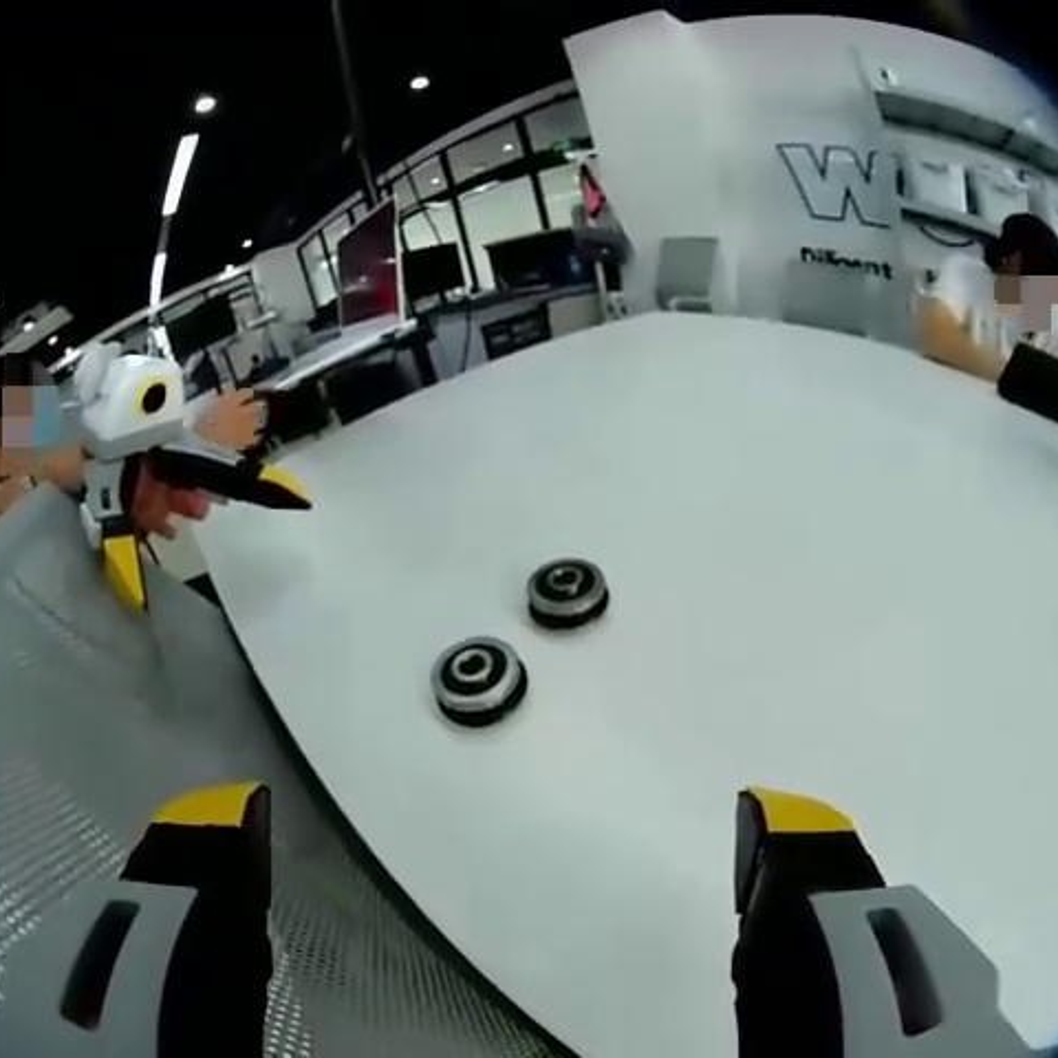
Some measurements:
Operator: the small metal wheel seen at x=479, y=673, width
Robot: 41 millimetres
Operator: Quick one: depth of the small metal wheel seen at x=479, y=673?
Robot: 205 millimetres
